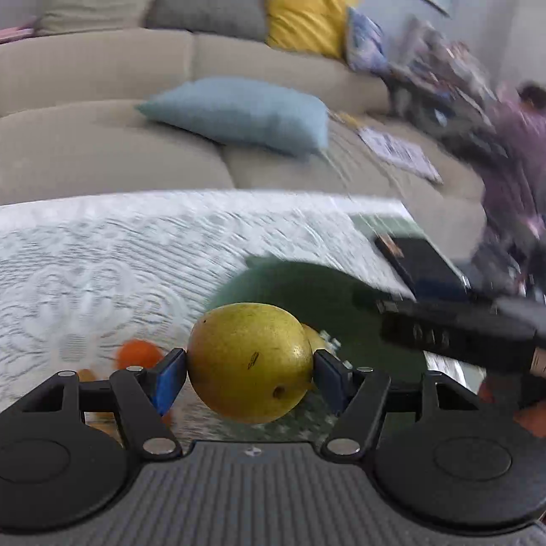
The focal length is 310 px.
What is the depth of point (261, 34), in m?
0.97
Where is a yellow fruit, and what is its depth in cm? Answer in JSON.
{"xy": [249, 353], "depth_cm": 13.3}
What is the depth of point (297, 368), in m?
0.14
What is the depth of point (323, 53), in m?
1.08
